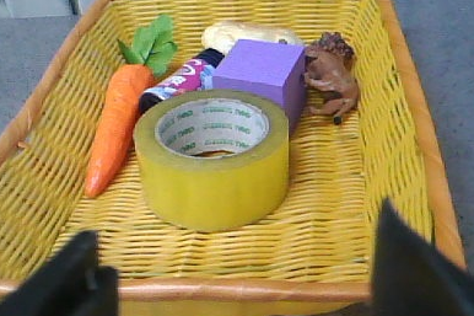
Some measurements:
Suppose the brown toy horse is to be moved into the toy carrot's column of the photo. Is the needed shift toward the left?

yes

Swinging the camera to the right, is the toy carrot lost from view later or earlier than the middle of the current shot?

earlier

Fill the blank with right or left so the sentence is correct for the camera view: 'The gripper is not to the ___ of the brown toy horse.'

right

